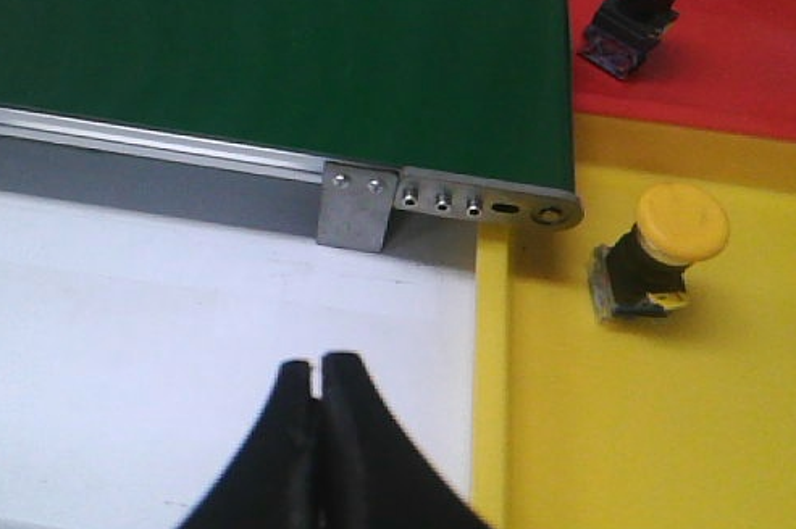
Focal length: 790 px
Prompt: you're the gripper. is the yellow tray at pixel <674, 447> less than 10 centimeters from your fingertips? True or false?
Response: False

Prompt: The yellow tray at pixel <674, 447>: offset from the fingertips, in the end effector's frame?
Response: 15.4 centimeters right, 15.4 centimeters down, 19.6 centimeters forward

